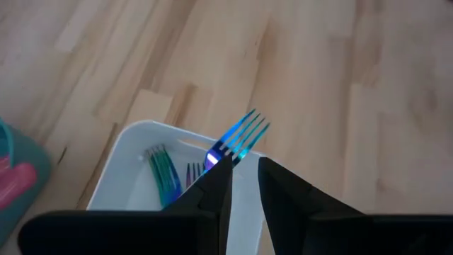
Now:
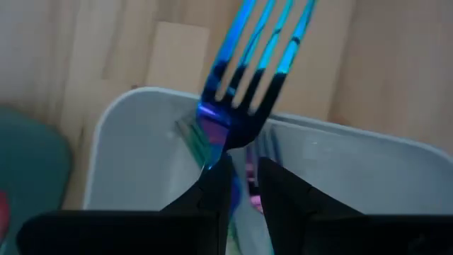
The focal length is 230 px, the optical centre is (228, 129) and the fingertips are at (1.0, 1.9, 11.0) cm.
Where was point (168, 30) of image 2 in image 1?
[146, 94]
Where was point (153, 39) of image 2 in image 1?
[135, 97]
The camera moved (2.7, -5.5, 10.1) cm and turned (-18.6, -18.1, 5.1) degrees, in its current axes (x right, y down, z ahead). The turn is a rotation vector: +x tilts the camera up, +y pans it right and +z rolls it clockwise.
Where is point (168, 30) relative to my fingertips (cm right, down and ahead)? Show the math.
Match in image 1: (146, 94)
Lens distortion: small
With the camera's turn undone = (146, 94) rotated by (18.6, 18.1, -5.1) degrees = (212, 20)
Parallax in x = 212 - 168 = 44 px
Pixels from centre = 212 - 228 = -16 px
Depth = (focal length · move right - pixels from centre · move ahead) / parallax = (230 · 2.7 - (-16) · 10.1) / 44 = (621 - (-161.6)) / 44 = 782.6 / 44 = 17.8 cm
Right of the camera = (x - centre x) · depth / focal length = (168 - 228) · 17.8 / 230 = -4.6 cm
Down from the camera = (y - centre y) · depth / focal length = (30 - 129) · 17.8 / 230 = -7.7 cm
From the fingertips = (right, down, depth) - fingertips = (-4.6, -7.7, 17.8) - (1.0, 1.9, 11.0) = (-5.6, -9.6, 6.8) cm
Between the fingers? no
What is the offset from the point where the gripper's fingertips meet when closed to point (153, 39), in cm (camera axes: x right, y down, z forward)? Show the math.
Match in image 1: (135, 97)
Lens distortion: small
With the camera's turn undone = (135, 97) rotated by (18.6, 18.1, -5.1) degrees = (202, 25)
Parallax in x = 202 - 153 = 49 px
Pixels from centre = 202 - 228 = -26 px
Depth = (focal length · move right - pixels from centre · move ahead) / parallax = (230 · 2.7 - (-26) · 10.1) / 49 = (621 - (-262.6)) / 49 = 883.6 / 49 = 18.0 cm
Right of the camera = (x - centre x) · depth / focal length = (153 - 228) · 18.0 / 230 = -5.9 cm
Down from the camera = (y - centre y) · depth / focal length = (39 - 129) · 18.0 / 230 = -7.0 cm
From the fingertips = (right, down, depth) - fingertips = (-5.9, -7.0, 18.0) - (1.0, 1.9, 11.0) = (-6.9, -8.9, 7.0) cm
Between the fingers? no
